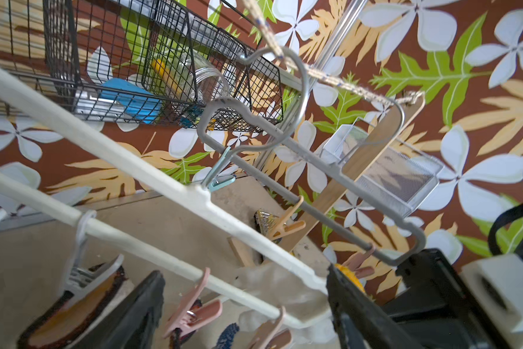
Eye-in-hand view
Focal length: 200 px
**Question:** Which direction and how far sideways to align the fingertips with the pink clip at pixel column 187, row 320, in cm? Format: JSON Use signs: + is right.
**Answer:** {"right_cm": -5.4}

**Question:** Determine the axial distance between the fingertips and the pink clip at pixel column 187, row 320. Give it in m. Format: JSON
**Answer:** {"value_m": 0.039}

